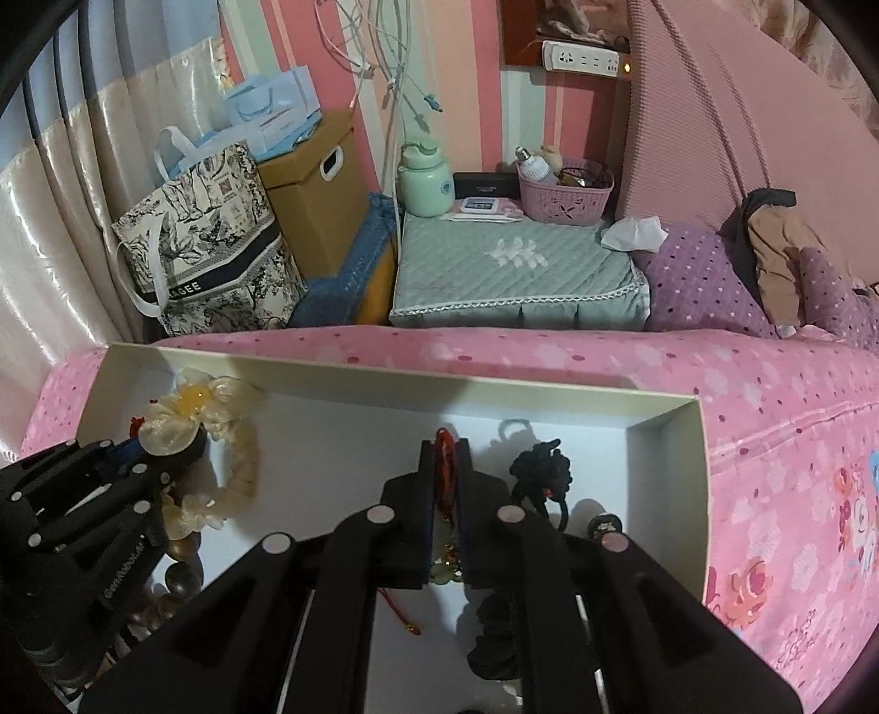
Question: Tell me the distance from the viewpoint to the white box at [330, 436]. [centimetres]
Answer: 14 cm

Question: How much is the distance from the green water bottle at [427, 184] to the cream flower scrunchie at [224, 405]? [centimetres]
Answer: 61 cm

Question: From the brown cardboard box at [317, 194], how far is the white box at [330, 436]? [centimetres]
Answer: 51 cm

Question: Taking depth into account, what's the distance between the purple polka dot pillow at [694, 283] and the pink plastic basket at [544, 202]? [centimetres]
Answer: 33 cm

